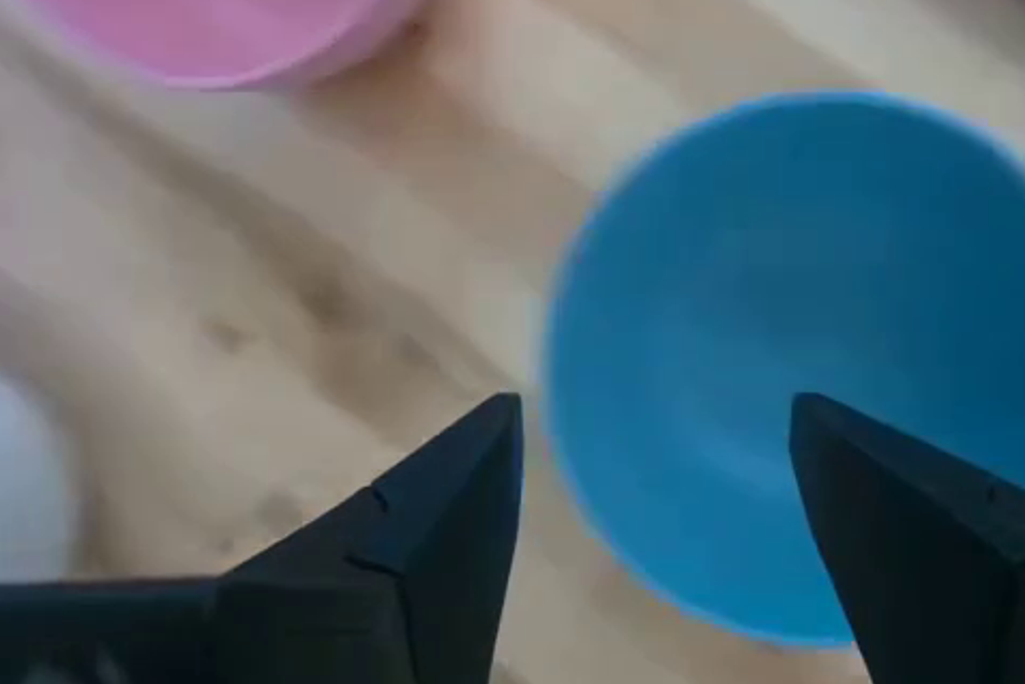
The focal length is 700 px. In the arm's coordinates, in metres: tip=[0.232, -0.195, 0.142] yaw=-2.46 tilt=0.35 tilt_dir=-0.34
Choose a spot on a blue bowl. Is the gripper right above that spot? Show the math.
Blue bowl: at (828, 251)
Spot straight below the gripper: (714, 328)
Error right in the image ≈ 0.041 m
Error up in the image ≈ 0.028 m
Image right, in the arm's axes = (cos(yaw), sin(yaw)) = (cos(-2.46), sin(-2.46)) = (-0.777, -0.630)
Image up, in the arm's axes = (-sin(yaw), cos(yaw)) = (0.630, -0.777)
Move = error right × image right + error up × image up = 0.041 × (-0.777, -0.630) + 0.028 × (0.630, -0.777) = (-0.014, -0.048) m
New position = tip + move = (0.232, -0.195) + (-0.014, -0.048) = (0.218, -0.243) m
Length of the move = √((-0.014)² + (-0.048)²) = 0.050 m
Lined up (within 0.02 m)? 0.050 ≥ 0.02, so no
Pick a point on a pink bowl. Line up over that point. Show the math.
Pink bowl: at (221, 5)
Spot straight below the gripper: (714, 328)
Error right in the image ≈ -0.186 m
Error up in the image ≈ 0.124 m
Image right, in the arm's axes = (cos(yaw), sin(yaw)) = (cos(-2.46), sin(-2.46)) = (-0.777, -0.630)
Image up, in the arm's axes = (-sin(yaw), cos(yaw)) = (0.630, -0.777)
Move = error right × image right + error up × image up = -0.186 × (-0.777, -0.630) + 0.124 × (0.630, -0.777) = (0.223, 0.021) m
New position = tip + move = (0.232, -0.195) + (0.223, 0.021) = (0.455, -0.174) m
Length of the move = √(0.223² + 0.021²) = 0.224 m
Lined up already (within 0.02 m)? 0.224 ≥ 0.02, so no
